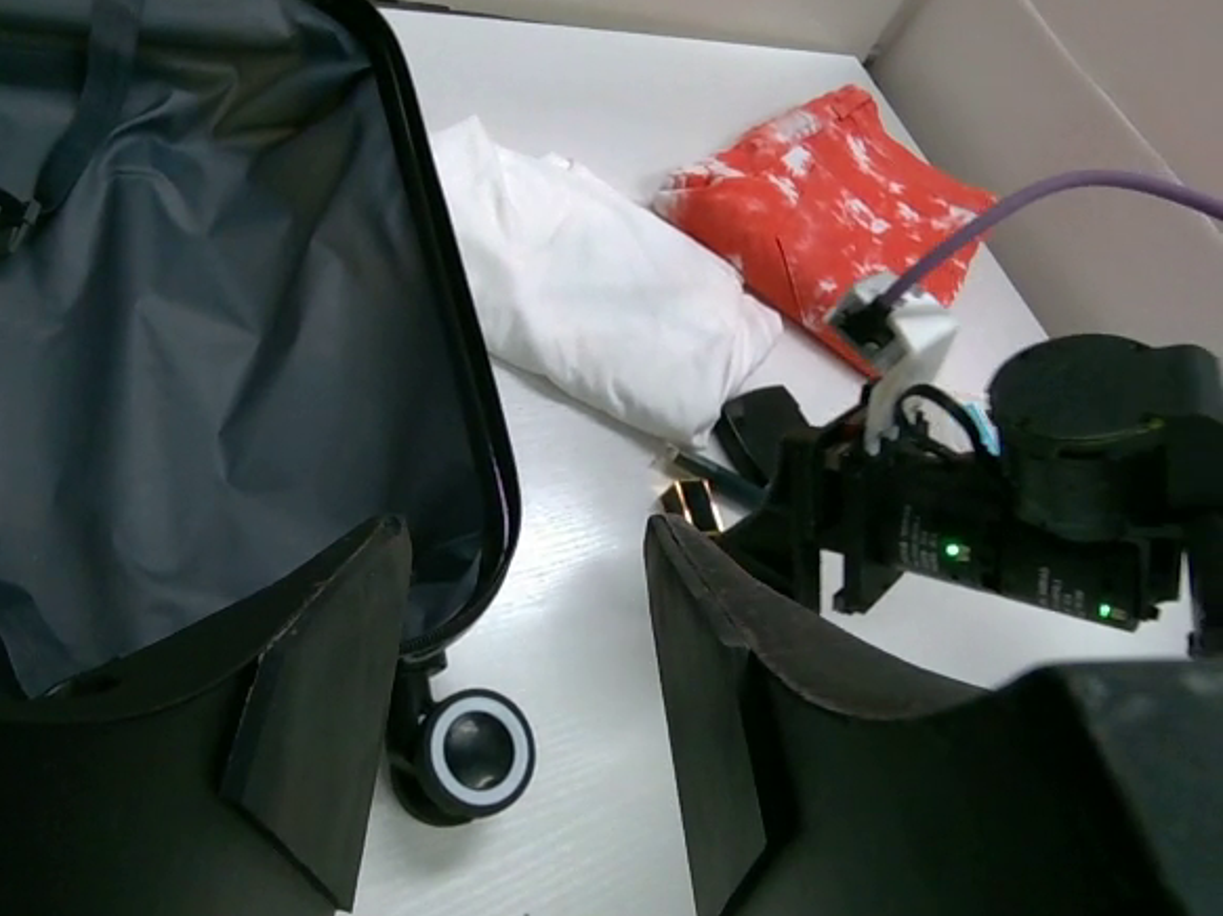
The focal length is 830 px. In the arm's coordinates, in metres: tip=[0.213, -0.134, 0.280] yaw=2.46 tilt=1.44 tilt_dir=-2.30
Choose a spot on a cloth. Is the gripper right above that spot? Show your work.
Cloth: at (599, 299)
Where the gripper would land: (341, 771)
Gap right in the image ≈ 0.132 m
Gap up in the image ≈ 0.305 m
Image right, in the arm's axes = (cos(yaw), sin(yaw)) = (cos(2.46), sin(2.46)) = (-0.777, 0.630)
Image up, in the arm's axes = (-sin(yaw), cos(yaw)) = (-0.630, -0.777)
Move = gap right × image right + gap up × image up = 0.132 × (-0.777, 0.630) + 0.305 × (-0.630, -0.777) = (-0.295, -0.154) m
New position = tip + move = (0.213, -0.134) + (-0.295, -0.154) = (-0.082, -0.288) m
Length of the move = √((-0.295)² + (-0.154)²) = 0.333 m
Lined up (within 0.02 m)? 0.333 ≥ 0.02, so no
